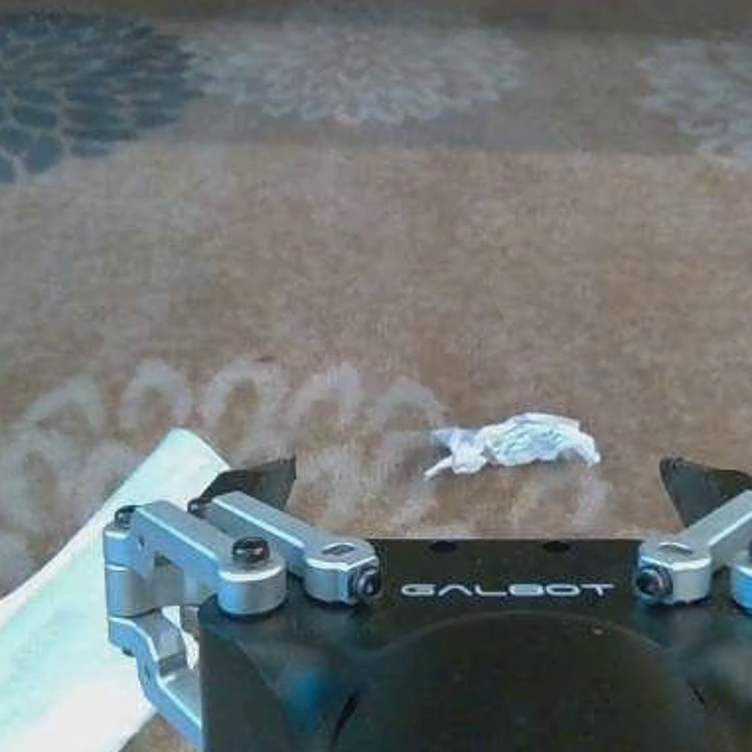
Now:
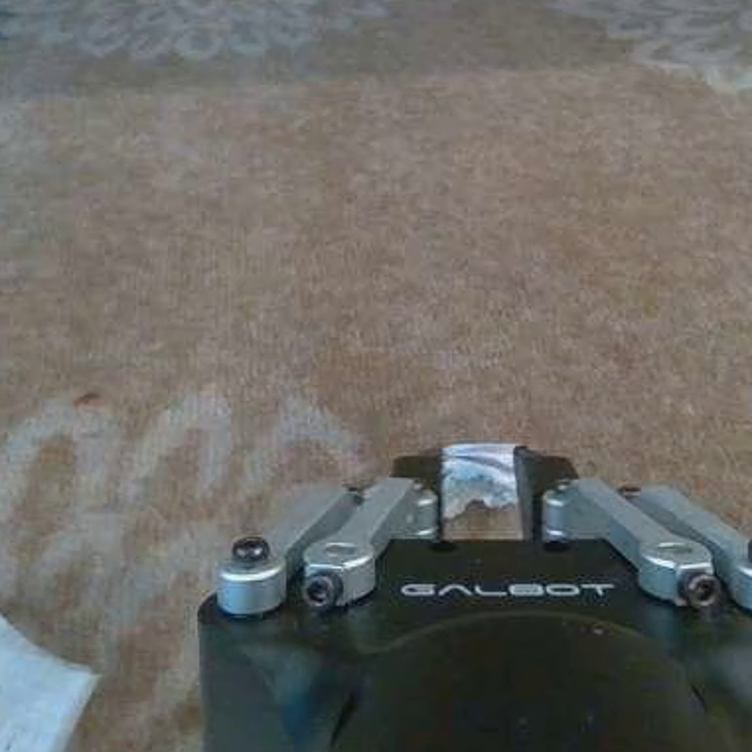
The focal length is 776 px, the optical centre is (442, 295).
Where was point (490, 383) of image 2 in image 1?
[543, 384]
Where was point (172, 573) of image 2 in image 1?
[317, 472]
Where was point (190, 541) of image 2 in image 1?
[329, 455]
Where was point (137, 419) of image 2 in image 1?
[297, 376]
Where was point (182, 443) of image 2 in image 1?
[327, 395]
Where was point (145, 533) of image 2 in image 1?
[300, 446]
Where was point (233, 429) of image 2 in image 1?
[361, 390]
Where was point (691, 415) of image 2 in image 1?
[688, 423]
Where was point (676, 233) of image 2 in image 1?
[704, 294]
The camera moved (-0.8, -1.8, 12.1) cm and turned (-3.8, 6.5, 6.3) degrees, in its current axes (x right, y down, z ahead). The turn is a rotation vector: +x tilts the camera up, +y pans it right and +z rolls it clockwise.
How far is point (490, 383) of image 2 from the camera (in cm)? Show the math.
Same point in image 1: (543, 384)
Lens distortion: small
With the camera's turn undone = (543, 384) rotated by (3.8, -6.5, -6.3) degrees = (460, 325)
Parallax in y = 325 - 383 = -58 px
Pixels from centre = 325 - 295 = 30 px
Depth = (focal length × move down - pixels from centre × move ahead) / parallax = (776 × (-1.8) - 30 × 12.1) / (-58) = (-1396.8 - 363) / (-58) = -1759.8 / (-58) = 30.3 cm
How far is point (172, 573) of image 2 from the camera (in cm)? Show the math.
Same point in image 1: (317, 472)
Lens distortion: small
With the camera's turn undone = (317, 472) rotated by (3.8, -6.5, -6.3) degrees = (245, 440)
Parallax in y = 440 - 573 = -133 px
Pixels from centre = 440 - 295 = 145 px
Depth = (focal length × move down - pixels from centre × move ahead) / parallax = (776 × (-1.8) - 145 × 12.1) / (-133) = (-1396.8 - 1754.5) / (-133) = -3151.3 / (-133) = 23.7 cm
